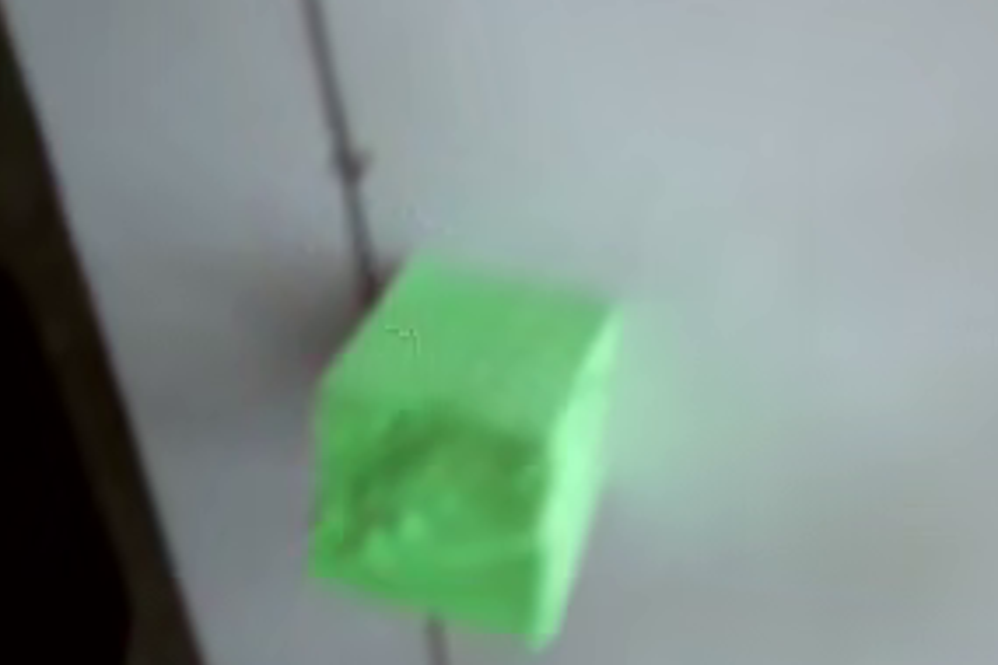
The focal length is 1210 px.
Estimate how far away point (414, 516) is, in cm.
13.3
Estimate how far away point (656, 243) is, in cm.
13.8
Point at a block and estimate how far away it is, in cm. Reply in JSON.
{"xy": [456, 442], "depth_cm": 12.7}
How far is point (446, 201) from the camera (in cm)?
14.5
